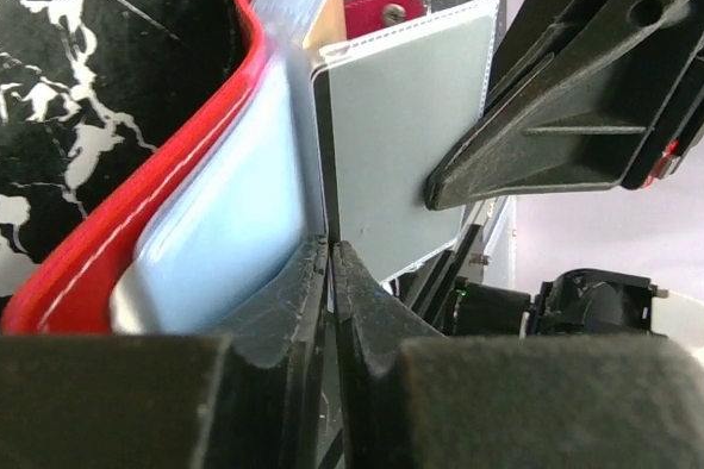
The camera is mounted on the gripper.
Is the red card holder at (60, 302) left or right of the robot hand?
left
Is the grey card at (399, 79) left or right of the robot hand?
right
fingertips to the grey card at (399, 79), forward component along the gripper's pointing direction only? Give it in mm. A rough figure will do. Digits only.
20
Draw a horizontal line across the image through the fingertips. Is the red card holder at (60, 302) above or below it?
below
